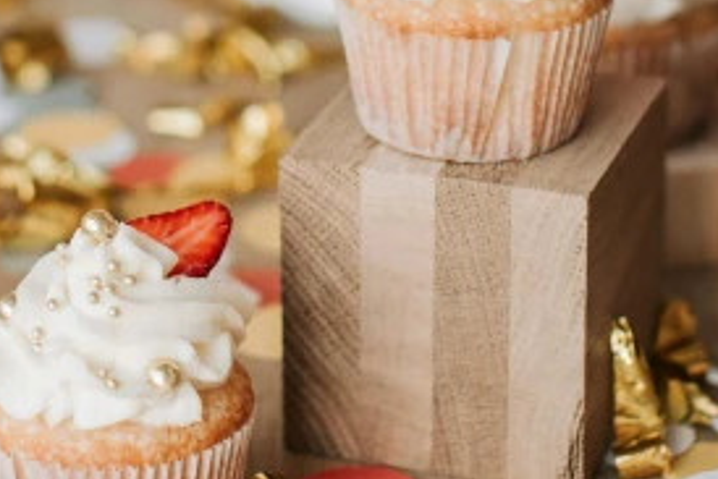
Along the camera's viewing axis, the wooden pedestal block located at (470, 294) is 821 mm out.
The real-world distance between the white frosted cupcake located at (116, 401) and the wooden pedestal block located at (470, 294) is approximately 99 mm.
